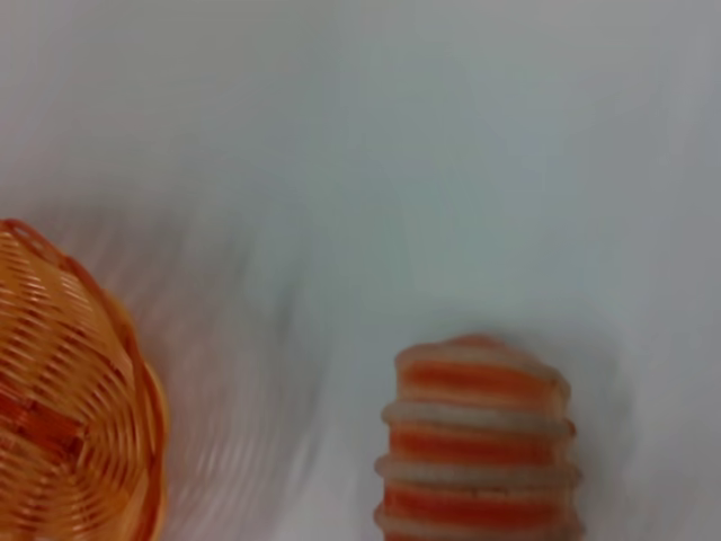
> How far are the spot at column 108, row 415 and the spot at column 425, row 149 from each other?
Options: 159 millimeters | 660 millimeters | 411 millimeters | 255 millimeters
159 millimeters
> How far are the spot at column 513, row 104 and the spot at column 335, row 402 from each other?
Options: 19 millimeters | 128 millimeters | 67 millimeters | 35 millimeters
128 millimeters
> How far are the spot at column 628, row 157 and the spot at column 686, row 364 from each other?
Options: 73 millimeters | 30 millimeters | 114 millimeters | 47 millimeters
73 millimeters
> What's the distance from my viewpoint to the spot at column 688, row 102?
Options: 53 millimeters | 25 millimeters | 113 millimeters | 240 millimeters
240 millimeters
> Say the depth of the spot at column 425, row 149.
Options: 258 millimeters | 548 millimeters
258 millimeters
